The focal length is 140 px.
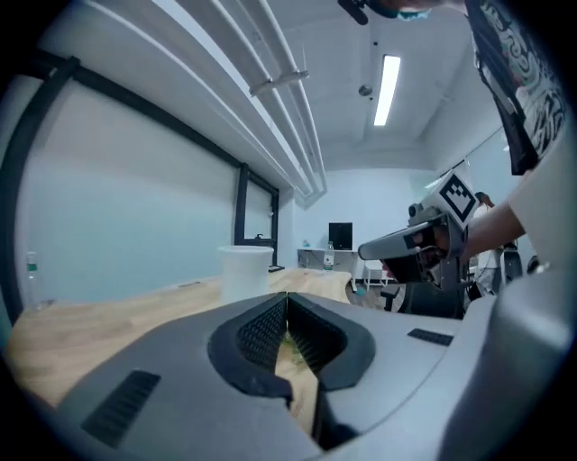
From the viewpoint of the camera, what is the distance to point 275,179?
1884 millimetres

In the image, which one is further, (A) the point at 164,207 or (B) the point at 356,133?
(B) the point at 356,133

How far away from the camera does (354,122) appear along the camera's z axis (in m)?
2.283

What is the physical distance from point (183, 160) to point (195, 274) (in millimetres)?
899

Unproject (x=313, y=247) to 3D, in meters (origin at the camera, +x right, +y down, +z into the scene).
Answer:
(0.599, 0.434, 3.072)

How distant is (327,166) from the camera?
122.88 inches

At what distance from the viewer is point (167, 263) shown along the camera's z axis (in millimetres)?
740

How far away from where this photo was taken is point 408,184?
2.418 m

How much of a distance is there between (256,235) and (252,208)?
0.371 meters

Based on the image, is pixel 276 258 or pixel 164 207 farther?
pixel 276 258

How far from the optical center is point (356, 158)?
2.879 m

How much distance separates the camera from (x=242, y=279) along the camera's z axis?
15.8cm

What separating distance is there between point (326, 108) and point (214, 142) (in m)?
2.318

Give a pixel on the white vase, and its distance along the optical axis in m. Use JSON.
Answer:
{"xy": [245, 271], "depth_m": 0.158}

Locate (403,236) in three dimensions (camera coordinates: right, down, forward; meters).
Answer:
(0.147, 0.010, 0.141)

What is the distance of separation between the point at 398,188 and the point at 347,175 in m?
1.232

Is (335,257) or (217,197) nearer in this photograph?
(217,197)

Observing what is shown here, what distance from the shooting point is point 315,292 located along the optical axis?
0.594 metres
